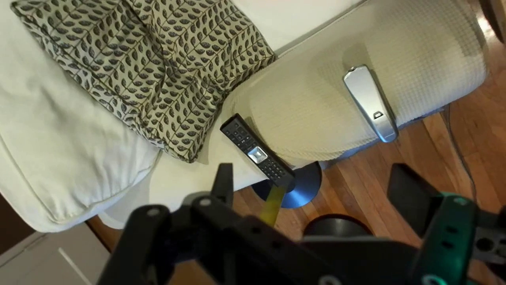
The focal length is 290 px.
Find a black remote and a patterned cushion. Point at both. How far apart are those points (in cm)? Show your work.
Black remote: at (236, 129), depth ≈ 58.8 cm
Patterned cushion: at (159, 56), depth ≈ 64.6 cm
Difference across the image ≈ 24.1 cm
Depth difference = 64.6 - 58.8 = 5.8 cm
Straight-line distance = √(difference across the image² + depth difference²) = √(24.1² + 5.8²) = 24.8 cm
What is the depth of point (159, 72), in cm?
64.3
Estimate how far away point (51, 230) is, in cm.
58.7
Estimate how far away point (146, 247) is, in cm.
8.9
